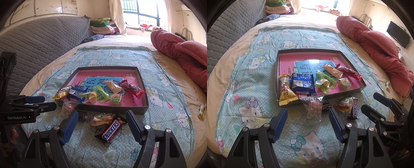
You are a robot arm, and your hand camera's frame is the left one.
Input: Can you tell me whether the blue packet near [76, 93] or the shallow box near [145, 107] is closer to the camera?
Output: shallow box
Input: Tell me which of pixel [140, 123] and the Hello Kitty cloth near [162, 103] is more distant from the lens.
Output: Hello Kitty cloth near [162, 103]
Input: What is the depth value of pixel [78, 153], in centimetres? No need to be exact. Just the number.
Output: 14
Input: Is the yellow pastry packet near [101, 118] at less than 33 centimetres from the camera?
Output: yes
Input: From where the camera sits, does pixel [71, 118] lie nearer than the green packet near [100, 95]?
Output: yes
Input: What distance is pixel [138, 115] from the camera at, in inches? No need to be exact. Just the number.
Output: 8
